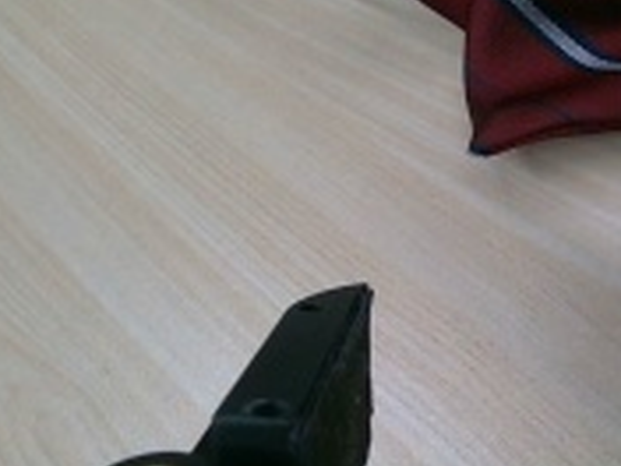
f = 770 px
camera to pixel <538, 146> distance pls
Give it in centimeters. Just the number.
17.5

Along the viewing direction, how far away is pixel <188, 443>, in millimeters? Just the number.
199

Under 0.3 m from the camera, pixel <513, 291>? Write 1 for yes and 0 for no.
1

